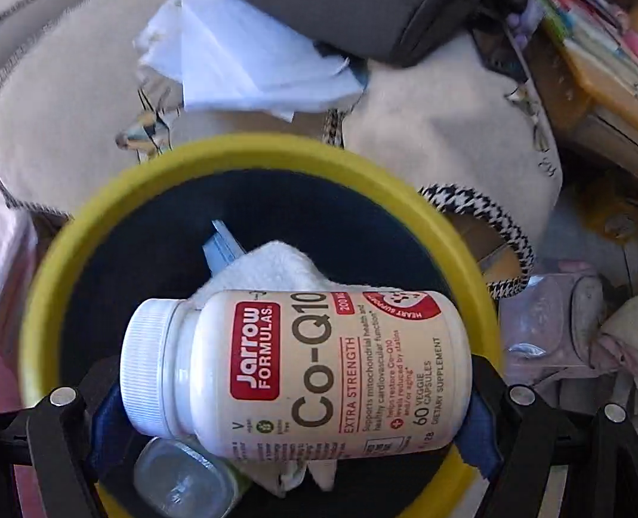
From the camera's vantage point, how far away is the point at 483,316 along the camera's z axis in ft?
0.58

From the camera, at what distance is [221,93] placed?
34.3cm

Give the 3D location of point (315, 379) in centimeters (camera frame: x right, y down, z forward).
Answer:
(0.0, 2.6, 7.5)

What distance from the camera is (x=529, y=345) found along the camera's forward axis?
0.78 m

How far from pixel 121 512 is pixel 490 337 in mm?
197

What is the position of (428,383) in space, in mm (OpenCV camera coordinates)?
(25, 29, 78)

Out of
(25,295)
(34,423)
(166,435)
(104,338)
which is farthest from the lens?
(25,295)

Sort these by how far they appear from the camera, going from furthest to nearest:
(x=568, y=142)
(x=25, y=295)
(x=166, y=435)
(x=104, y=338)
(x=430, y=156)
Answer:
(x=25, y=295), (x=568, y=142), (x=430, y=156), (x=104, y=338), (x=166, y=435)

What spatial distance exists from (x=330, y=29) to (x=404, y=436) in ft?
1.47

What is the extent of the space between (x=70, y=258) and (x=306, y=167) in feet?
0.44

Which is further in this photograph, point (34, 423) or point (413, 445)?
point (413, 445)

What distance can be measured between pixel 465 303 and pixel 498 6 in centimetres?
56.1

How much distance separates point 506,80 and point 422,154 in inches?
7.86

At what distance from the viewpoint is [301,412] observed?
7.4 centimetres

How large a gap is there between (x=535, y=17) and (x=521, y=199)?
0.40m

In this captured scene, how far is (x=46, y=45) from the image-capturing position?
422mm

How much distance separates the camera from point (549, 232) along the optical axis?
1159mm

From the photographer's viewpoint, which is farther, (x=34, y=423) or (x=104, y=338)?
(x=104, y=338)

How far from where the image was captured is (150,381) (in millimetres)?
72

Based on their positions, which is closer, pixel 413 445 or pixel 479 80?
pixel 413 445

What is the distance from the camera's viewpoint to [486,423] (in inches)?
2.94

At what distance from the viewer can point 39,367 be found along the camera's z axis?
0.12 meters

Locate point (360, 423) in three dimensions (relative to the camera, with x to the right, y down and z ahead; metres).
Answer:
(0.010, 0.037, 0.076)
